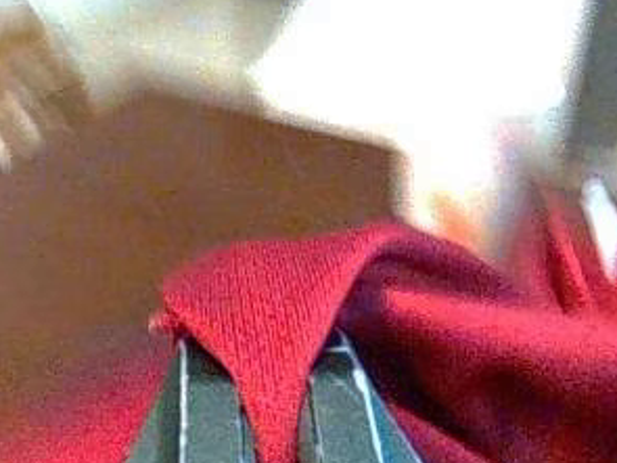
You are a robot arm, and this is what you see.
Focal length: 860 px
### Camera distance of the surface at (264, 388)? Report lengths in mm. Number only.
85

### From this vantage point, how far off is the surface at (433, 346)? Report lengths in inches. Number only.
4.4

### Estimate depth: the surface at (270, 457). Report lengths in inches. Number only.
3.2

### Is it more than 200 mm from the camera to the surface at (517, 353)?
No.

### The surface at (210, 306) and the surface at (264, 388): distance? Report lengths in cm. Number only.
1.4

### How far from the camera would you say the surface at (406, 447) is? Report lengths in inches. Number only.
3.3

